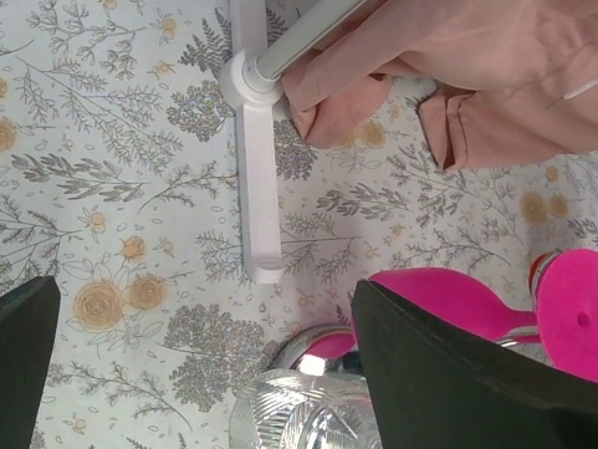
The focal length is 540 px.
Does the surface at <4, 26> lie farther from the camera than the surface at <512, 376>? Yes
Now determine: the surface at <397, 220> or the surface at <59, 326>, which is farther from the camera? The surface at <397, 220>
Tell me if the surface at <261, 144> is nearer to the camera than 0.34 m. No
